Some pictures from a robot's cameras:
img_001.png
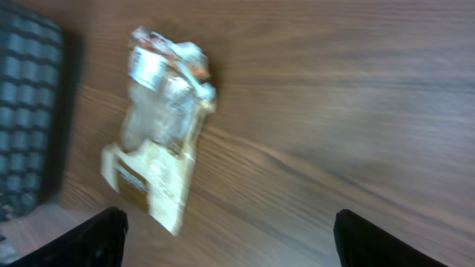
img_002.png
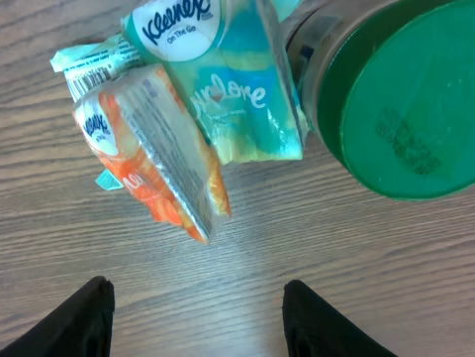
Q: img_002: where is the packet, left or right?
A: left
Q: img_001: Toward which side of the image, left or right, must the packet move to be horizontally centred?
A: right
